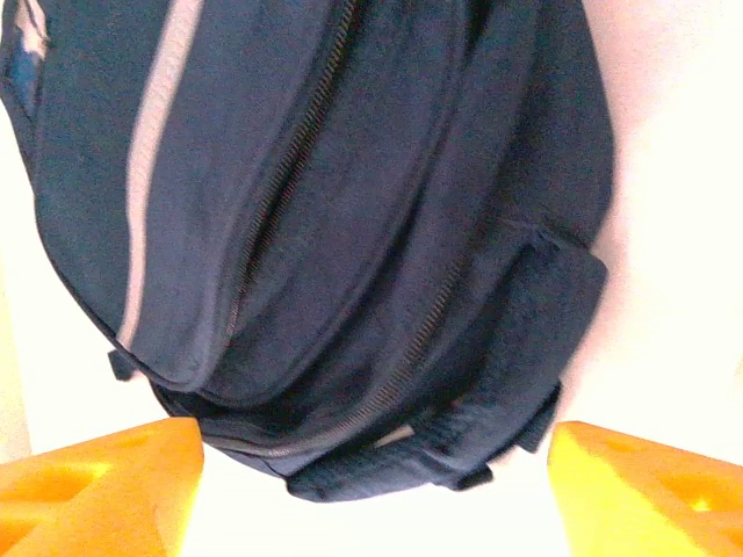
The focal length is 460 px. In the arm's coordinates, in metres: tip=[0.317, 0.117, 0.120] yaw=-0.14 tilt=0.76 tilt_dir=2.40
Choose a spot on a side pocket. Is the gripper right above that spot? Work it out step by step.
Side pocket: at (534, 313)
Where the gripper would land: (493, 379)
Offset right in the image ≈ 0.011 m
Offset up in the image ≈ 0.021 m
Image right, in the arm's axes = (cos(yaw), sin(yaw)) = (cos(-0.14), sin(-0.14)) = (0.990, -0.140)
Image up, in the arm's axes = (-sin(yaw), cos(yaw)) = (0.140, 0.990)
Move = offset right × image right + offset up × image up = 0.011 × (0.990, -0.140) + 0.021 × (0.140, 0.990) = (0.014, 0.019) m
Goal = tip + move = (0.317, 0.117) + (0.014, 0.019) = (0.331, 0.136) m
Length of the move = √(0.014² + 0.019²) = 0.024 m
Lined up (within 0.02 m)? 0.024 ≥ 0.02, so no
